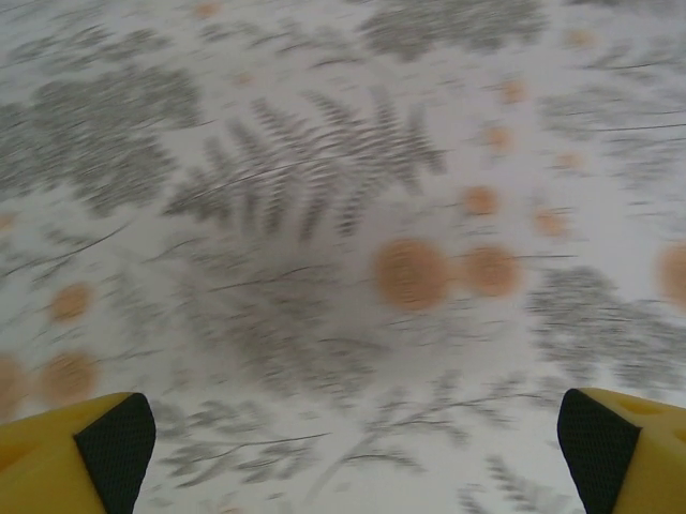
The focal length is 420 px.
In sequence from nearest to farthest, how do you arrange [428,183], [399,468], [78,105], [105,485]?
[105,485] < [399,468] < [428,183] < [78,105]

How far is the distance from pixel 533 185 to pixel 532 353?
92mm

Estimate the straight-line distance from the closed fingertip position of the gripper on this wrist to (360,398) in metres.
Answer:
0.107

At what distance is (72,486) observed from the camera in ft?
0.227

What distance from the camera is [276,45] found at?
0.268m

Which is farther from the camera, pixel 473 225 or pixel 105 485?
pixel 473 225

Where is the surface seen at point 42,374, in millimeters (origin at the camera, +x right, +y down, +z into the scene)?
(-150, 58, 204)

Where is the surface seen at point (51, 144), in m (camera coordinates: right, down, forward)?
(-0.177, -0.068, 0.248)

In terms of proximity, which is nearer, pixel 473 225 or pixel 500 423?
pixel 500 423

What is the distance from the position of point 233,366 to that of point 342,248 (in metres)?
0.080

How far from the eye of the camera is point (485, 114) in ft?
0.809

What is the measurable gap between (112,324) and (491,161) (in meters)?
0.222

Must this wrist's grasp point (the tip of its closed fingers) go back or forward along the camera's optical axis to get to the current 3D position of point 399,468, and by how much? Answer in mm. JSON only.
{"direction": "forward", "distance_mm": 92}

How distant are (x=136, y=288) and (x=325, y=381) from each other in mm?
110

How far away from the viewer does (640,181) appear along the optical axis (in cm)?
22.9

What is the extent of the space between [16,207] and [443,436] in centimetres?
26.1

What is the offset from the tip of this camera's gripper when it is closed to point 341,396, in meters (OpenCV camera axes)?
(-0.004, 0.031, 0.103)

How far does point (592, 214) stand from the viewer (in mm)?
224

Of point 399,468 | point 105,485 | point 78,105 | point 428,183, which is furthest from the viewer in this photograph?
point 78,105

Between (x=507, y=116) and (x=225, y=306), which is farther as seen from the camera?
(x=507, y=116)

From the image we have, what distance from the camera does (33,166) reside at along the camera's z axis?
243 mm

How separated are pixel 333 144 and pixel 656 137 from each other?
18.6cm

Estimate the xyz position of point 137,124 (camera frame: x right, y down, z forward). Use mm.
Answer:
(-127, -81, 251)

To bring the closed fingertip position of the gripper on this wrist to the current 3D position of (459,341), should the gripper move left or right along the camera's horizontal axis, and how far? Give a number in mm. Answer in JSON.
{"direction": "right", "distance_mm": 53}

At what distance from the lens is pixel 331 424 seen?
0.193 metres

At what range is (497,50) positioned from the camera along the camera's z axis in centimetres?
26.2

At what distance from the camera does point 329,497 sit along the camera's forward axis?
0.183 metres
